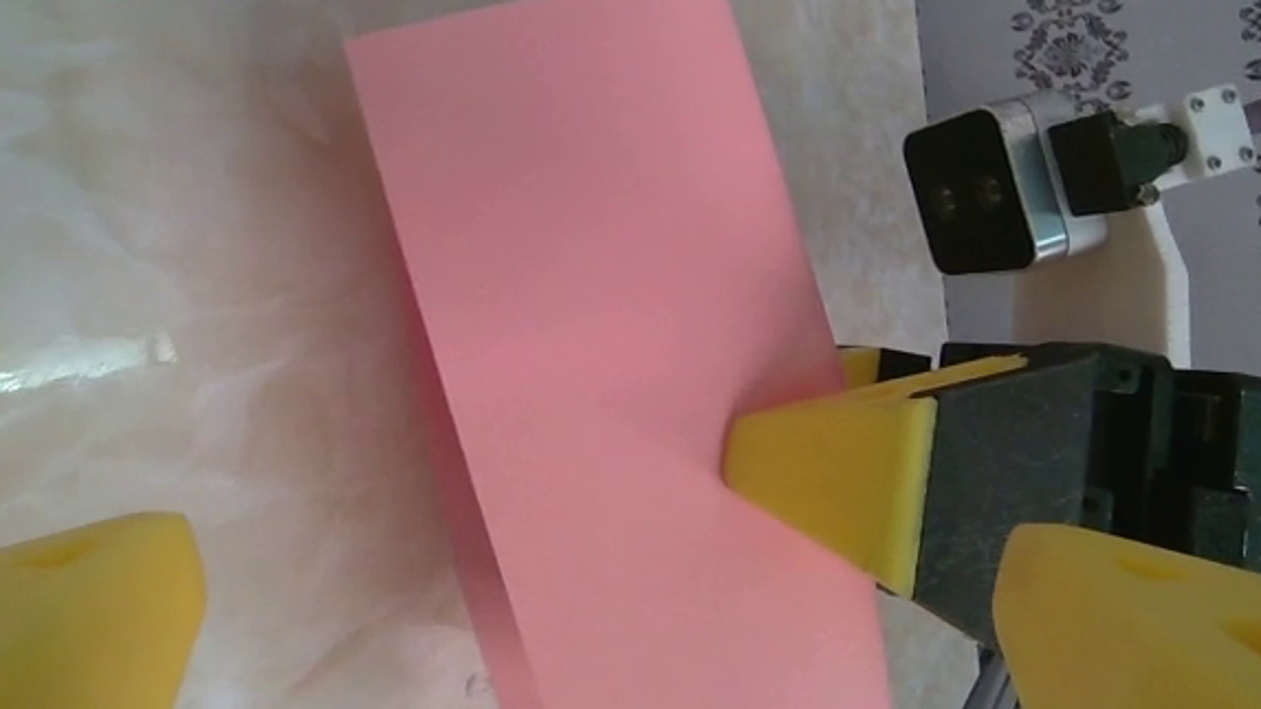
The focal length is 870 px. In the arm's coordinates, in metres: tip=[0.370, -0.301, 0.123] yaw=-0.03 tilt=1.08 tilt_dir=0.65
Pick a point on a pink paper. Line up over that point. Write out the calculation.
Pink paper: pixel (615, 291)
Where the gripper would land: (103, 478)
Error right in the picture ≈ 0.053 m
Error up in the picture ≈ 0.035 m
Picture right, in the arm's axes = (cos(yaw), sin(yaw)) = (cos(-0.03), sin(-0.03)) = (1.000, -0.030)
Picture up, in the arm's axes = (-sin(yaw), cos(yaw)) = (0.030, 1.000)
Move = error right × picture right + error up × picture up = 0.053 × (1.000, -0.030) + 0.035 × (0.030, 1.000) = (0.054, 0.033) m
New position = tip + move = (0.370, -0.301) + (0.054, 0.033) = (0.424, -0.268) m
Length of the move = √(0.054² + 0.033²) = 0.063 m
Already lined up (within 0.02 m)? 0.063 ≥ 0.02, so no
